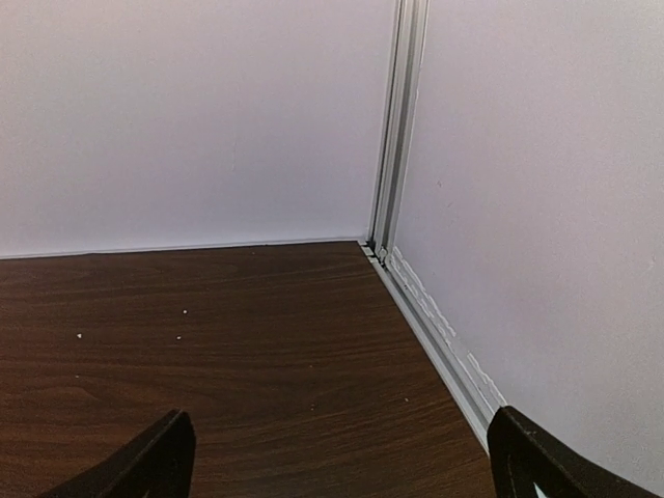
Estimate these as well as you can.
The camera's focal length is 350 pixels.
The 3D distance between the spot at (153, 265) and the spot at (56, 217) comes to 18 centimeters.
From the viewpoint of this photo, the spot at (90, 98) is 34 centimeters away.
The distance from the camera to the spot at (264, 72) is 39 centimeters.
